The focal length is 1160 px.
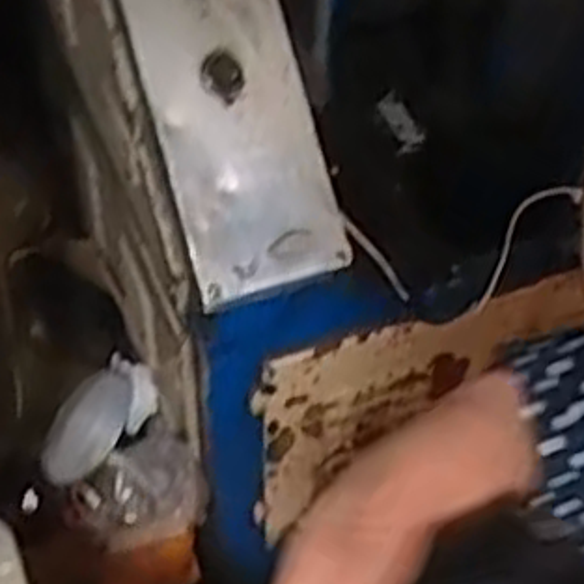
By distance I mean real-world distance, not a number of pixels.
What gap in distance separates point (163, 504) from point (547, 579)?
79.3 centimetres

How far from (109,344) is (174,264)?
0.276 m

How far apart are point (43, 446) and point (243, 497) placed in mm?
196

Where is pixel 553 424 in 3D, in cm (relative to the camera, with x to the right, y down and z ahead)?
(8.8, 4.5, 39.3)

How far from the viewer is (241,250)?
93.4 centimetres

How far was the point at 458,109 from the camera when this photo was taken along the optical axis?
3.612 feet

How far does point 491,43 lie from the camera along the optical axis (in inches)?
39.48

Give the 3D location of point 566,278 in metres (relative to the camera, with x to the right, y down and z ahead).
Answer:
(0.250, -0.012, 1.049)

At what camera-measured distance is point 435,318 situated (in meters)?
0.985

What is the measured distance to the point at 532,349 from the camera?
0.412m

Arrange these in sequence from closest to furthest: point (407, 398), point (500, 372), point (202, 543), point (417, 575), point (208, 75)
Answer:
point (417, 575), point (500, 372), point (208, 75), point (407, 398), point (202, 543)

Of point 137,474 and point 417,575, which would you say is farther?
point 137,474

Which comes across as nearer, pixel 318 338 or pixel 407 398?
pixel 318 338

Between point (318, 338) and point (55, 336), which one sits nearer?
point (318, 338)

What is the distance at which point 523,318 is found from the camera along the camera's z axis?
3.460ft

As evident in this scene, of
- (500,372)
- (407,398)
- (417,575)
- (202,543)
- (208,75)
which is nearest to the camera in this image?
(417,575)

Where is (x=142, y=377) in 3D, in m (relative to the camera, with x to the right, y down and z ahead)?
(-0.147, 0.084, 1.178)

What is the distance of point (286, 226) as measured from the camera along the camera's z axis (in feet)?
3.081

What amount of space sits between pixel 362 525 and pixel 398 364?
723mm

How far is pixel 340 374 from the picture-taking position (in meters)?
1.037

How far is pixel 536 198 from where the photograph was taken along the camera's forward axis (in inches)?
38.84

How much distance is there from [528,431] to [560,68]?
0.650 m

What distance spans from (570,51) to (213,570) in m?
0.644
